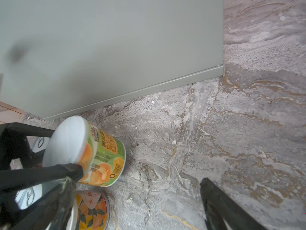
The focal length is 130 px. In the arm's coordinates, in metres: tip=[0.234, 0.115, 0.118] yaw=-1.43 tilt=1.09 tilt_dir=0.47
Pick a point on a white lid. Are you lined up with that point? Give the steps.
White lid: pixel (66, 141)
Going straight down, the gripper lands at: (176, 188)
Error right in the picture ≈ -0.097 m
Error up in the picture ≈ 0.048 m
Picture right, in the arm's axes = (cos(yaw), sin(yaw)) = (cos(-1.43), sin(-1.43)) = (0.140, -0.990)
Picture up, in the arm's axes = (-sin(yaw), cos(yaw)) = (0.990, 0.140)
Move = error right × picture right + error up × picture up = -0.097 × (0.140, -0.990) + 0.048 × (0.990, 0.140) = (0.034, 0.103) m
Goal = tip + move = (0.234, 0.115) + (0.034, 0.103) = (0.268, 0.218) m
Distance to move = √(0.034² + 0.103²) = 0.108 m
Lined up (within 0.02 m)? 0.108 ≥ 0.02, so no
